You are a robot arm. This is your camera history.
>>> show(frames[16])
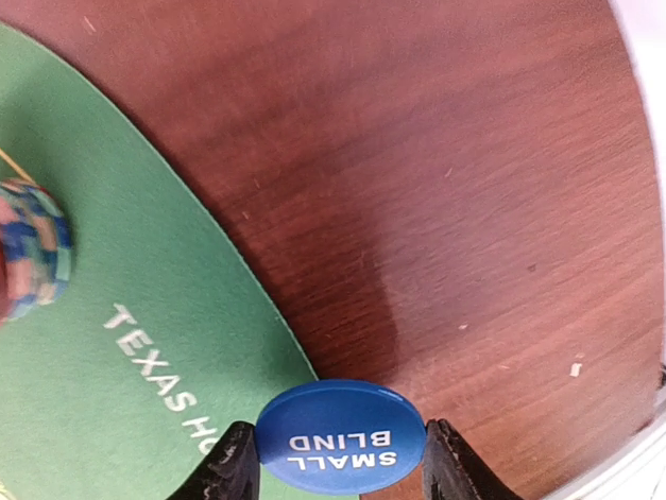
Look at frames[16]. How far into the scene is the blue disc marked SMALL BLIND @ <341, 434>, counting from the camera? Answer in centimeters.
8.7

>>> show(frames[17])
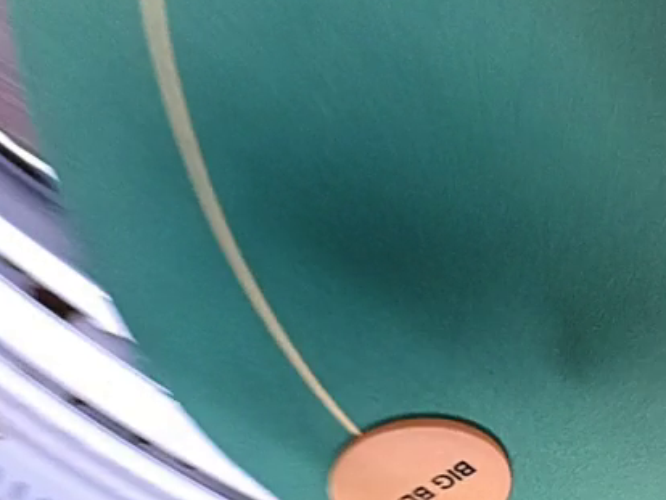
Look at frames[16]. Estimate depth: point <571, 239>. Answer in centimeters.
11.0

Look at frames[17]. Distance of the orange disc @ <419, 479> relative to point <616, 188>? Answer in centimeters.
8.8

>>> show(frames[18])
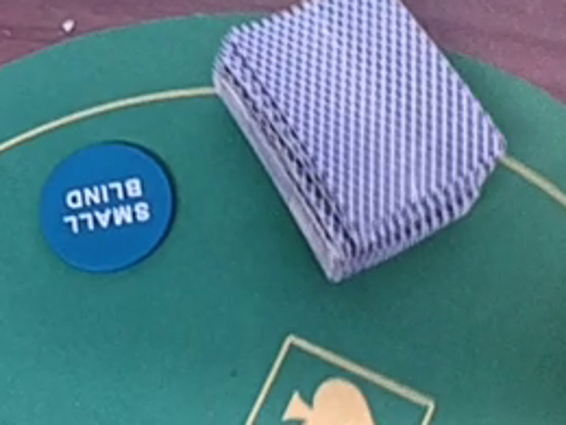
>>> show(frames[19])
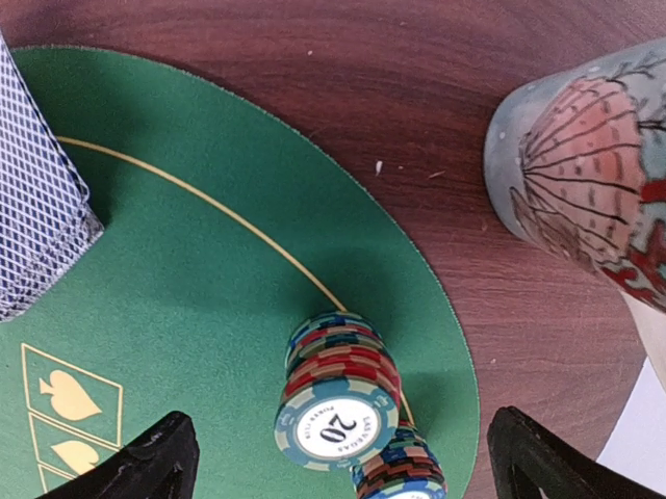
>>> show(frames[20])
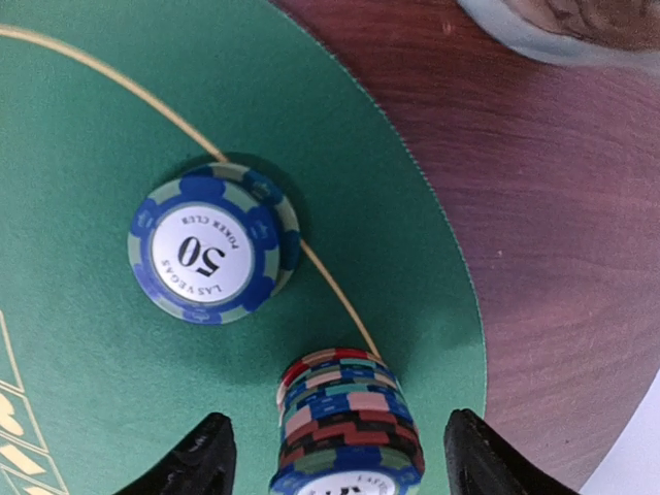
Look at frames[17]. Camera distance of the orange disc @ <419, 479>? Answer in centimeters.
13.3

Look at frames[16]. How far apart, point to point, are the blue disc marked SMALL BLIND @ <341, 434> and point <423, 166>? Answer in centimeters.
7.7

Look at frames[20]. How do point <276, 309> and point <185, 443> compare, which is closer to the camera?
point <185, 443>

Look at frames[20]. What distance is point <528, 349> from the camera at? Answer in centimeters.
12.3

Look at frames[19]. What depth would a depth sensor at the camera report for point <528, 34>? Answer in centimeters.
12.5

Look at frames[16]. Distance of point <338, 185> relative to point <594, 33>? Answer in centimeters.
11.2

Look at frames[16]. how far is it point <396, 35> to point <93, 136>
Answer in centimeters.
9.1

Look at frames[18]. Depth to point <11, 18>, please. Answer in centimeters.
29.4

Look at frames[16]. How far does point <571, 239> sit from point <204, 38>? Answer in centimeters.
13.6

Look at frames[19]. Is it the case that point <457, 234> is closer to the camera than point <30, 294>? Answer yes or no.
No

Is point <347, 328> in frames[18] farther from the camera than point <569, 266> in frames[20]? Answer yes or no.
Yes

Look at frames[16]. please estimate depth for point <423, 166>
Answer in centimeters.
9.8

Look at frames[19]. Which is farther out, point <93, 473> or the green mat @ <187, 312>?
green mat @ <187, 312>

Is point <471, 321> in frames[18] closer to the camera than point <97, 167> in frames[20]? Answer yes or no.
No

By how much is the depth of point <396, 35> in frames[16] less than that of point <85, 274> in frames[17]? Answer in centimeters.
3.4

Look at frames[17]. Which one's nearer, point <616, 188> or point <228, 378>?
point <616, 188>

